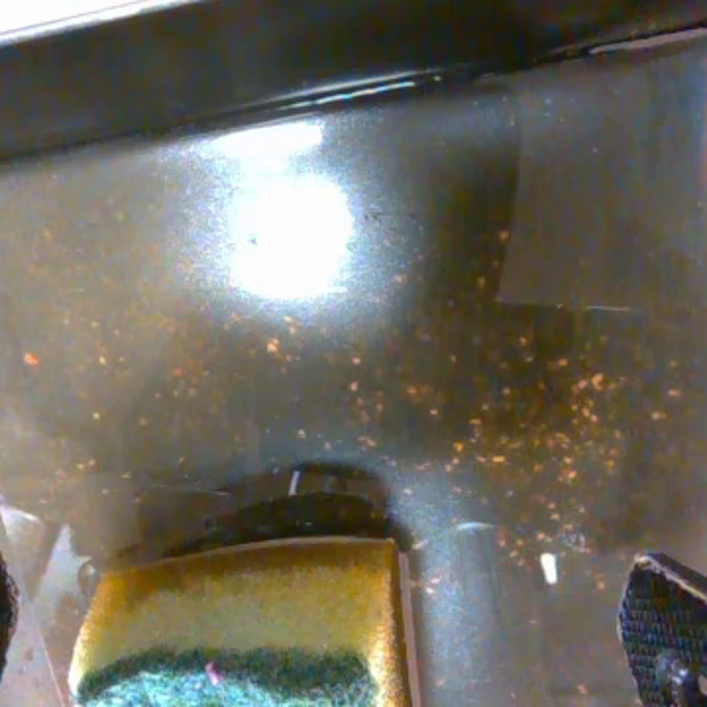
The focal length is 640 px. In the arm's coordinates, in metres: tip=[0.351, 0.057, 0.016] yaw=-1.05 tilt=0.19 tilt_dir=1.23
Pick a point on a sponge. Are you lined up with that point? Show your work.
Sponge: pixel (242, 627)
Where the gripper would land: (324, 529)
Gap right in the image ~ -0.011 m
Gap up in the image ~ -0.009 m
Image right, in the arm's axes = (cos(yaw), sin(yaw)) = (cos(-1.05), sin(-1.05)) = (0.498, -0.867)
Image up, in the arm's axes = (-sin(yaw), cos(yaw)) = (0.867, 0.498)
Move = gap right * image right + gap up * image up = -0.011 * (0.498, -0.867) + (-0.009) * (0.867, 0.498) = (-0.013, 0.005) m
Goal = tip + move = (0.351, 0.057) + (-0.013, 0.005) = (0.338, 0.062) m
Distance to move = sqrt((-0.013)**2 + 0.005**2) = 0.014 m
Lined up (within 0.02 m)? 0.014 < 0.02, so yes
